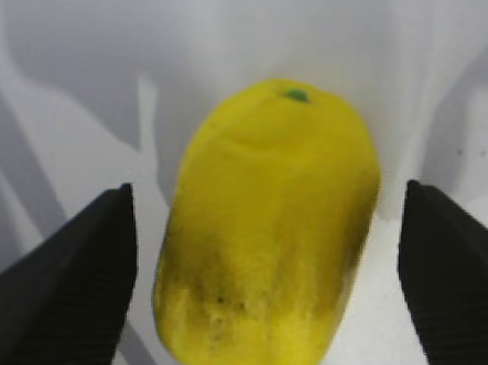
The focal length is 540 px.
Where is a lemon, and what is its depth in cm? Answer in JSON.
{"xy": [268, 231], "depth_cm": 9.8}
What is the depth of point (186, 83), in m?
0.152
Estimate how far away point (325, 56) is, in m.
0.139
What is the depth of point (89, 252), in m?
0.093
